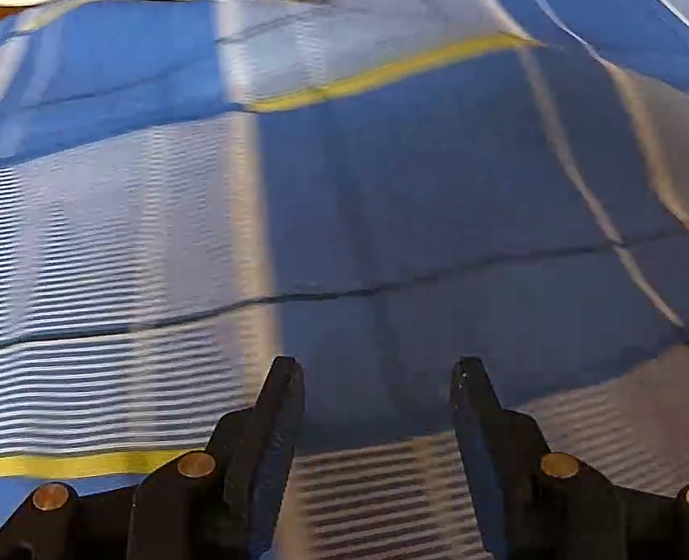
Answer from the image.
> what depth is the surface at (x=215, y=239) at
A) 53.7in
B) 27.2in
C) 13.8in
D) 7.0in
D)
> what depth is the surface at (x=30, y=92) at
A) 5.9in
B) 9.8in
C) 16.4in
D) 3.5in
B)
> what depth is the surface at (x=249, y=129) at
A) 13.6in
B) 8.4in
B)
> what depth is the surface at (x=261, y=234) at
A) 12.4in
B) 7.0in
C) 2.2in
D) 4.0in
B)
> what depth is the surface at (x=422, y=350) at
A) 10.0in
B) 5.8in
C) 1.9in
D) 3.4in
B)
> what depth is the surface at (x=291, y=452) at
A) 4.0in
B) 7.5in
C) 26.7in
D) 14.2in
A)
